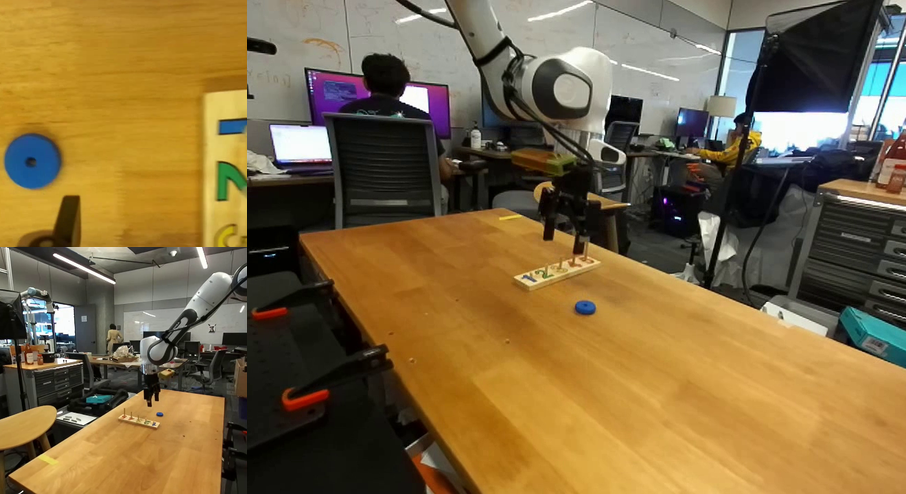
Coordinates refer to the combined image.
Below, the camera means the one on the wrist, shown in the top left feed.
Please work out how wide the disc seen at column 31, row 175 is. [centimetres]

About 4 centimetres, judging by the image.

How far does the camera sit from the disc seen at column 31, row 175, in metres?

Its depth is about 0.25 metres.

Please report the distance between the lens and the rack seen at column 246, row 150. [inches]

I'd estimate 10 inches.

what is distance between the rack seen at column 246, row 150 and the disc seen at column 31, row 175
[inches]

roughly 6 inches

